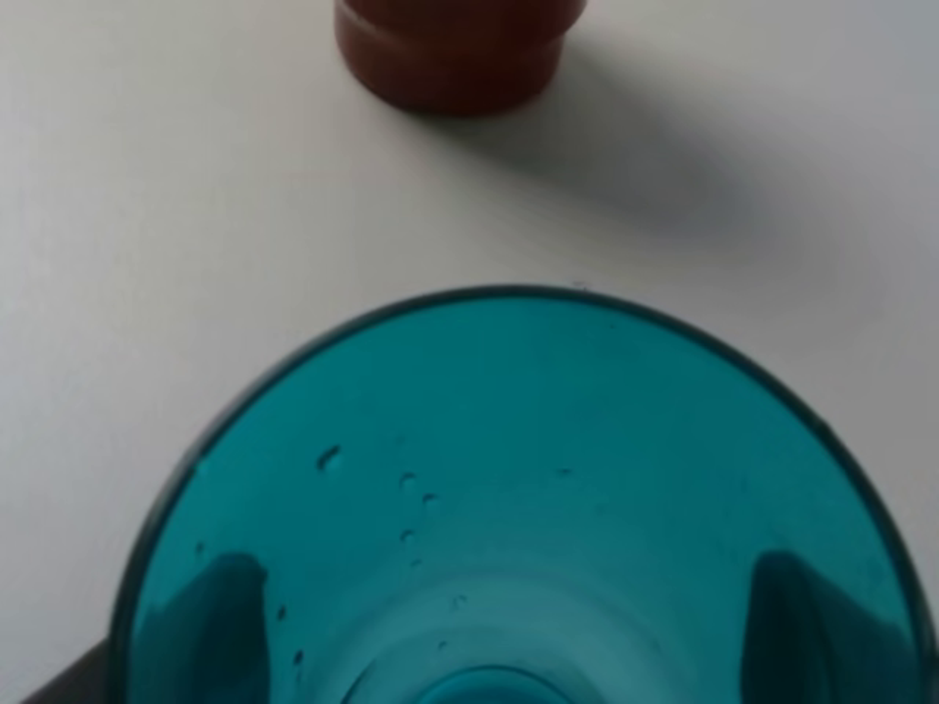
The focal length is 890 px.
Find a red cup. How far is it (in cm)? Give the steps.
Location: (451, 57)
Endpoints: (345, 57), (559, 57)
Apparent size = 559 - 345 = 214 px
Actual size: about 6.2 cm
Distance = focal length * actual size / apparent size = 890 * 6.2 / 214 = 25.8 cm
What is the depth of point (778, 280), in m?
0.245
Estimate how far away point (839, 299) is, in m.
0.245
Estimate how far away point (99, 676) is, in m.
0.088
